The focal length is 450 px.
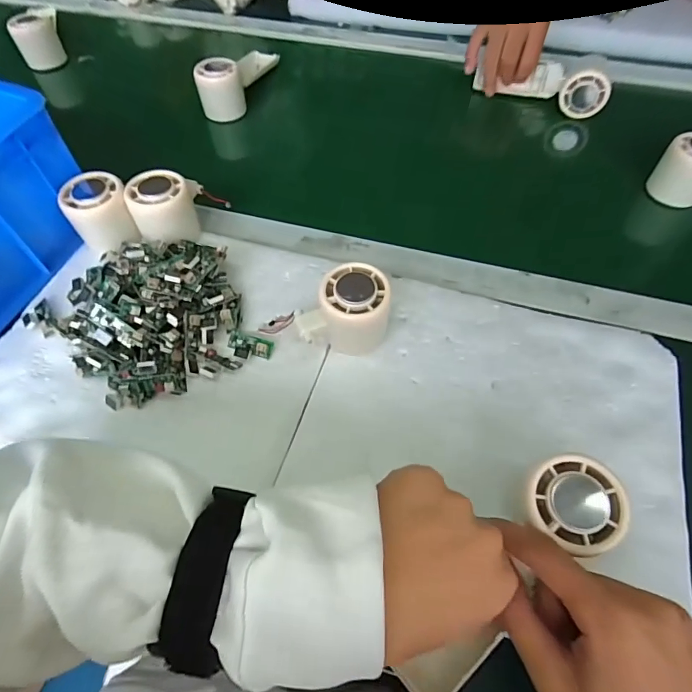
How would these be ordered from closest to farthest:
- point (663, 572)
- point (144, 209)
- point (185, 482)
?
point (185, 482), point (663, 572), point (144, 209)

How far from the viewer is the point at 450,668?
250 mm

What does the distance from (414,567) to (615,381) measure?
25.1cm

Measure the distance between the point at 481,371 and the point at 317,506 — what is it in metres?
0.212

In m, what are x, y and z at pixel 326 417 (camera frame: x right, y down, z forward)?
(-0.015, 0.056, 0.346)

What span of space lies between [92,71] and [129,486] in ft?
2.837

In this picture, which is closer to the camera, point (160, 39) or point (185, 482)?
point (185, 482)

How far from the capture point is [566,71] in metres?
0.549

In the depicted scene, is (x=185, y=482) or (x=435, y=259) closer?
(x=185, y=482)

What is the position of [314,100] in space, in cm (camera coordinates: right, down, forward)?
(-6.1, -48.1, 87.3)

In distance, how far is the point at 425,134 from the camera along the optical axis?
2.836ft

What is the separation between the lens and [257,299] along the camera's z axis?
396 millimetres

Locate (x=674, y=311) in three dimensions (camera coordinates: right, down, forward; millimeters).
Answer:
(297, -31, 403)

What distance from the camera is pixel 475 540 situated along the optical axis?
20.0 cm

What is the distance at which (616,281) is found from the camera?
914 mm

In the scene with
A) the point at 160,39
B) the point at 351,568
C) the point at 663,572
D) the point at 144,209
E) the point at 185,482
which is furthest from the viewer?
the point at 160,39

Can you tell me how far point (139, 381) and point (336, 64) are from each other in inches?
28.53

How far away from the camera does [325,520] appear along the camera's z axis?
0.605 ft

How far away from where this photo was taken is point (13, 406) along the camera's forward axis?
0.344 m

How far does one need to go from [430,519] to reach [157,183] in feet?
1.195

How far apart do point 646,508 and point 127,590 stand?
12.61 inches

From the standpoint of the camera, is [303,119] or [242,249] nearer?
[242,249]

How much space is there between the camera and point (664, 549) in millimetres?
290
